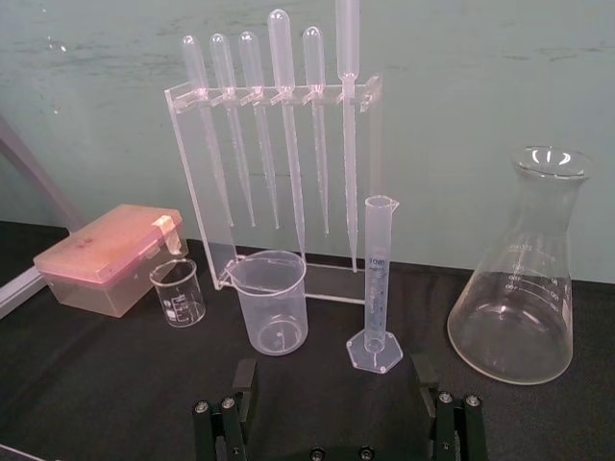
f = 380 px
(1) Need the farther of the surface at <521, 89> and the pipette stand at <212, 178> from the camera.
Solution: surface at <521, 89>
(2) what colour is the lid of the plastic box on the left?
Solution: pinkish orange
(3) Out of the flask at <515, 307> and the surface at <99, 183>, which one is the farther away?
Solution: surface at <99, 183>
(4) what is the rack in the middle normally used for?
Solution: it's used to hold pipettes upright so they're stored neatly and easy to grab.
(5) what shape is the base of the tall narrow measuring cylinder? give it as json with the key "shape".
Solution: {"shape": "hexagon"}
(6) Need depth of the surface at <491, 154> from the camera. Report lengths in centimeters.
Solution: 53.6
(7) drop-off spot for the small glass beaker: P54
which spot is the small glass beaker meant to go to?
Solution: P54
